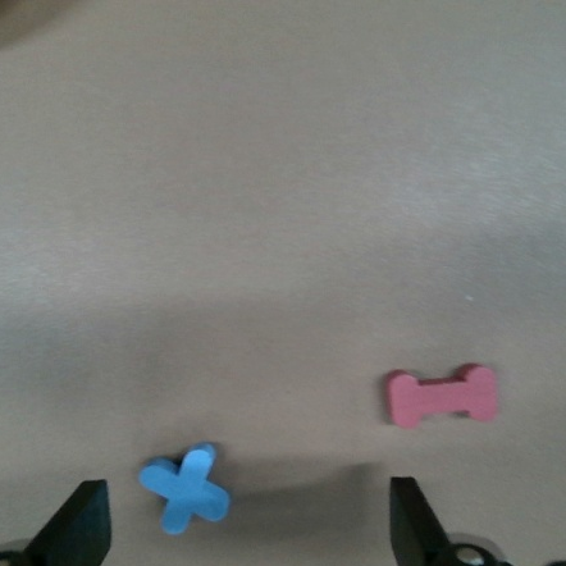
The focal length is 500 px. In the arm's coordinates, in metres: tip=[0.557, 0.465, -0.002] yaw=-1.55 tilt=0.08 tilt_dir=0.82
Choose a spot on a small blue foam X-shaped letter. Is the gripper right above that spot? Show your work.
Small blue foam X-shaped letter: pixel (190, 493)
Where the gripper would land: (249, 488)
Offset right in the picture ≈ -0.019 m
Offset up in the picture ≈ 0.001 m
Picture right, in the arm's axes = (cos(yaw), sin(yaw)) = (cos(-1.55), sin(-1.55)) = (0.021, -1.000)
Picture up, in the arm's axes = (-sin(yaw), cos(yaw)) = (1.000, 0.021)
Move = offset right × picture right + offset up × picture up = -0.019 × (0.021, -1.000) + 0.001 × (1.000, 0.021) = (0.001, 0.019) m
New position = tip + move = (0.557, 0.465) + (0.001, 0.019) = (0.558, 0.484) m
Distance to move = √(0.001² + 0.019²) = 0.019 m
Lined up (within 0.02 m)? 0.019 < 0.02, so yes
